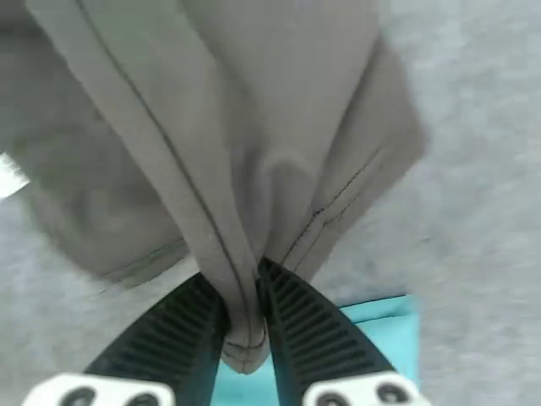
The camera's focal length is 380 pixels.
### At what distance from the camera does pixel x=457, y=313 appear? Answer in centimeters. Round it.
24

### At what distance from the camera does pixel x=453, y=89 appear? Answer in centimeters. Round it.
19

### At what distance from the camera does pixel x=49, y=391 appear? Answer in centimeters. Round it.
7

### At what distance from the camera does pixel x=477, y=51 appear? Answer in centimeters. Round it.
18

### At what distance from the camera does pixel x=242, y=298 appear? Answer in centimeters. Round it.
12

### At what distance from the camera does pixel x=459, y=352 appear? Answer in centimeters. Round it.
25

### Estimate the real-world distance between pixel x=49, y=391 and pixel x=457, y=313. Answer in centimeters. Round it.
23

